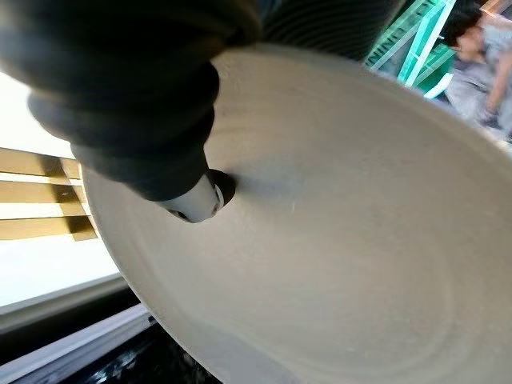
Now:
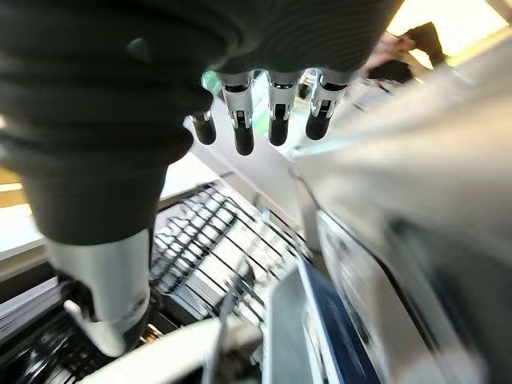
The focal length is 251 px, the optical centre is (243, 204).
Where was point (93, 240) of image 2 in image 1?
on the gripper
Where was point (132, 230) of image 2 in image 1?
on the gripper
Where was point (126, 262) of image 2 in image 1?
moved
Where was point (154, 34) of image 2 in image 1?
on the gripper
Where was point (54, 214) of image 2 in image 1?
on the gripper
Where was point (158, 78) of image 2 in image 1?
on the gripper
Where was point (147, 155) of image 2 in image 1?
on the gripper
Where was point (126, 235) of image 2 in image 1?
on the gripper
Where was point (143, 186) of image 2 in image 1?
on the gripper
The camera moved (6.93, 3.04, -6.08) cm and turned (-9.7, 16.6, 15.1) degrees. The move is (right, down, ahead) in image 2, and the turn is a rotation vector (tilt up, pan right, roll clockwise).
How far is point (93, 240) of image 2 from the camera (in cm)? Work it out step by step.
In image 1: it moves with the camera, so can't triangulate
Estimated depth ≈ 7.3 cm
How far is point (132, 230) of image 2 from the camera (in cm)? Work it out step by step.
In image 1: it moves with the camera, so can't triangulate
Estimated depth ≈ 7.6 cm
